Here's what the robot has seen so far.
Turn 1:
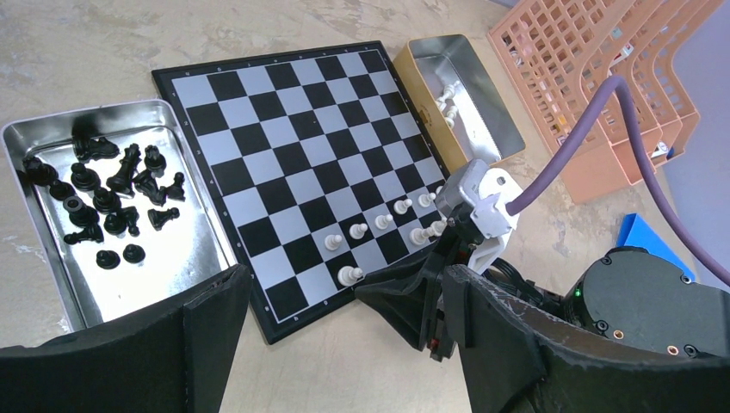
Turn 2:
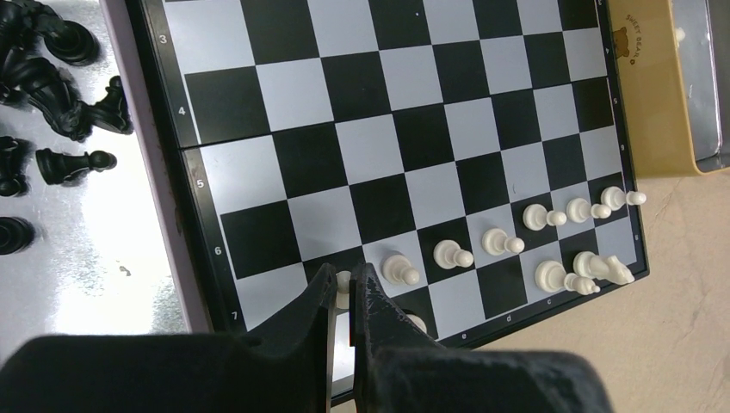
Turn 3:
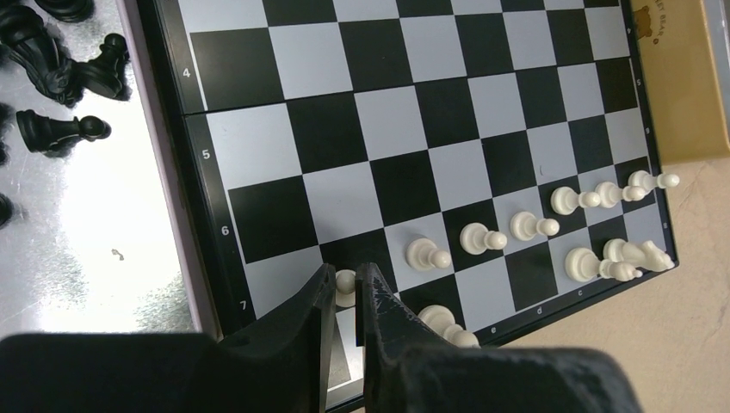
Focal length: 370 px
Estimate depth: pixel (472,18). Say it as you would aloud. nineteen centimetres
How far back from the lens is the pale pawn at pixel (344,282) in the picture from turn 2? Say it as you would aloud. twelve centimetres
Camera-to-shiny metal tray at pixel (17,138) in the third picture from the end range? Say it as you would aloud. twenty-nine centimetres
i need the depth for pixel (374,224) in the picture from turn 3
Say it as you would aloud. seventeen centimetres
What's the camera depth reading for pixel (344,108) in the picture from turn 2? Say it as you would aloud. nineteen centimetres
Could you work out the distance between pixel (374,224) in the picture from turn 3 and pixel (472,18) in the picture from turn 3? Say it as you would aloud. twelve centimetres
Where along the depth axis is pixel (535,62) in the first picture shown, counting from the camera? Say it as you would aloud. fifty-seven centimetres
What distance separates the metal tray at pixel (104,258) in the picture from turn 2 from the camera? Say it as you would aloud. seventeen centimetres
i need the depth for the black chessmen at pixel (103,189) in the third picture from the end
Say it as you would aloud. thirty centimetres
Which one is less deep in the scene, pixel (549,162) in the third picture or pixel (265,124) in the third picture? pixel (265,124) in the third picture
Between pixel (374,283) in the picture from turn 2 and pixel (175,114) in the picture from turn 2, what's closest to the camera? pixel (374,283) in the picture from turn 2
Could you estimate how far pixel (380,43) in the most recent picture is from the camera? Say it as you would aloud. seventeen centimetres
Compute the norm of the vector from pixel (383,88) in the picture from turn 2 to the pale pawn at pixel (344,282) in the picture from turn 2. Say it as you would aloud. eleven centimetres
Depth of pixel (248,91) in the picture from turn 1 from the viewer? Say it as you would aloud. thirty-nine centimetres
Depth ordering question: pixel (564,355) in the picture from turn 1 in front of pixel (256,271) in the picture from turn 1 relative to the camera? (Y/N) Y
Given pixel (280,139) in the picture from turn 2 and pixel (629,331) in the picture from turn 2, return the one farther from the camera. pixel (629,331) in the picture from turn 2
